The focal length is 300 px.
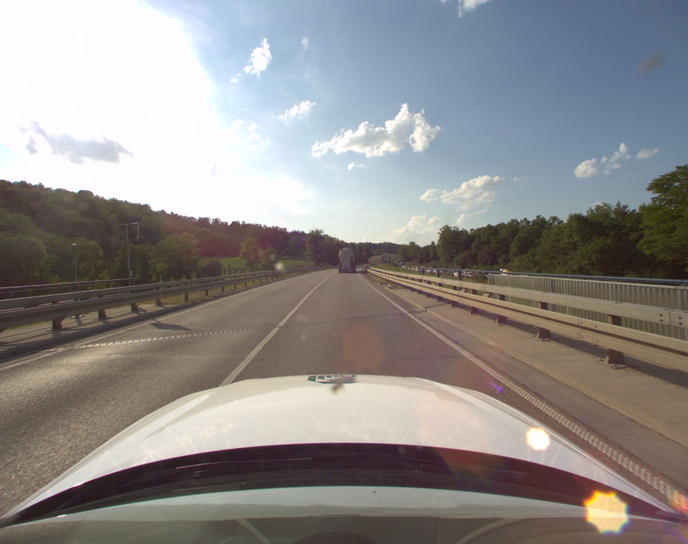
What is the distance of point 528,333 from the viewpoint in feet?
19.7

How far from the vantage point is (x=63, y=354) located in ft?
17.0

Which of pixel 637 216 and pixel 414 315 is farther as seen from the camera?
pixel 637 216

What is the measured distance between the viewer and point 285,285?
2130 centimetres

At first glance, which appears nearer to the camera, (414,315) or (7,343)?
(7,343)

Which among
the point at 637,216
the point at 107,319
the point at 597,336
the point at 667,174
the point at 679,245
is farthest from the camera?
the point at 637,216

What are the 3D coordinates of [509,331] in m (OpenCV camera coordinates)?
(3.25, 1.16, 6.18)

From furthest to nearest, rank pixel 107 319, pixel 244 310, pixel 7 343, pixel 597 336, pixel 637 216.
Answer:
pixel 637 216 → pixel 244 310 → pixel 107 319 → pixel 7 343 → pixel 597 336

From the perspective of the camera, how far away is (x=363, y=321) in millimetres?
8163

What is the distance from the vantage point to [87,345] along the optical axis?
5718 mm

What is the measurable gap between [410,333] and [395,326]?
767 millimetres

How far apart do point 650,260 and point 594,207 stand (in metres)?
33.9

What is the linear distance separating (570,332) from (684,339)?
145 centimetres

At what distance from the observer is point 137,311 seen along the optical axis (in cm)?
934

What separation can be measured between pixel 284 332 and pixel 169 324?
3.40 m

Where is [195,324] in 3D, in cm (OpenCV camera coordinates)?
(-395, 136, 777)

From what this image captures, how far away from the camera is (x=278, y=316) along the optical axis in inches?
353

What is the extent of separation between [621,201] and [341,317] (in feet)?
243

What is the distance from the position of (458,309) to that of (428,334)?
9.24 feet

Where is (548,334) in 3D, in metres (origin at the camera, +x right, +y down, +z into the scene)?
(3.59, 1.08, 5.57)

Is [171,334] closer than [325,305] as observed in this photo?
Yes

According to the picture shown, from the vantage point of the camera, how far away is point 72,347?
5511mm

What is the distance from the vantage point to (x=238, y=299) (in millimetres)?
13180
